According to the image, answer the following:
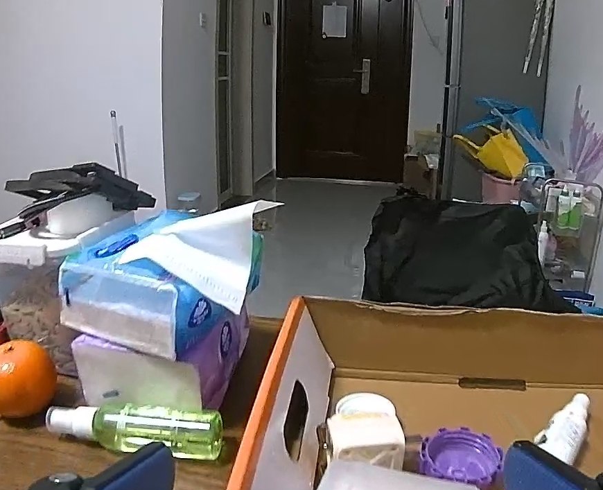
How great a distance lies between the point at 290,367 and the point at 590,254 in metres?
1.80

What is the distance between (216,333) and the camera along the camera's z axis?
367 mm

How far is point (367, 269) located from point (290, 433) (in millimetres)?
1045

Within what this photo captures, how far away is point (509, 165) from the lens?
2311 millimetres

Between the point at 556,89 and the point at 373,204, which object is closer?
the point at 556,89

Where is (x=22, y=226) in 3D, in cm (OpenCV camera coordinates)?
(-24.8, -2.4, 41.6)

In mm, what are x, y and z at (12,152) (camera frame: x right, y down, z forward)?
(-1685, -588, 2674)

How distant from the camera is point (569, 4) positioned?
2.11 m

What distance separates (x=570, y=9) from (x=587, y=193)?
111.1 centimetres

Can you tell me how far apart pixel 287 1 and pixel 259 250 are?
444.3cm

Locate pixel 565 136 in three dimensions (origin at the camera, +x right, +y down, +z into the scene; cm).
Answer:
(124.0, -55.4, 222.2)

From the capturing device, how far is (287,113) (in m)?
4.60

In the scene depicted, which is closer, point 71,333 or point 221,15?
point 71,333

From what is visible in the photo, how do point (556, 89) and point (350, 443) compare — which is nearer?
point (350, 443)

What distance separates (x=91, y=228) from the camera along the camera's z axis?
39.8cm

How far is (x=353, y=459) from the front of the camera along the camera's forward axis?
0.27 m

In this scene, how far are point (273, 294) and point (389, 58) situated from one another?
9.268 feet

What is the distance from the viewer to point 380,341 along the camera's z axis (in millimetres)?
398

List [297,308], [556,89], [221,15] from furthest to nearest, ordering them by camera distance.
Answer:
1. [221,15]
2. [556,89]
3. [297,308]

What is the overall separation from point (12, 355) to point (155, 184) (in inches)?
93.78

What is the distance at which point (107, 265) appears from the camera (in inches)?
12.62

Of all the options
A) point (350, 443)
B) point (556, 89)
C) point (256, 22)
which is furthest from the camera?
point (256, 22)

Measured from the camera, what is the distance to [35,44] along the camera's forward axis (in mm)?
2464
